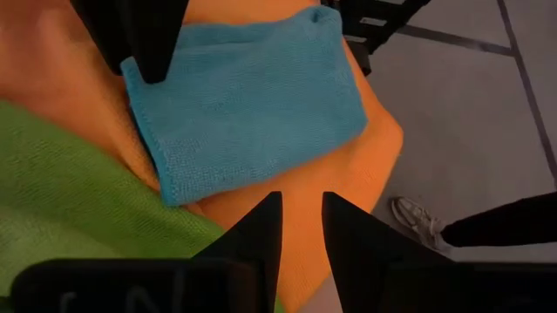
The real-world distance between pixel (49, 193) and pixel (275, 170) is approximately 5.1 inches.
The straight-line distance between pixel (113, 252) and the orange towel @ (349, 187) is 6.2 inches.
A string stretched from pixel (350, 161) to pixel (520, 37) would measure 89.8 inches.
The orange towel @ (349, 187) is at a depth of 8.5 inches.
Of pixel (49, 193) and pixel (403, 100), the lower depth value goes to pixel (49, 193).
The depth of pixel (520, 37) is 69.9 inches.
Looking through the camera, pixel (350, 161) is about 8.9 inches away.
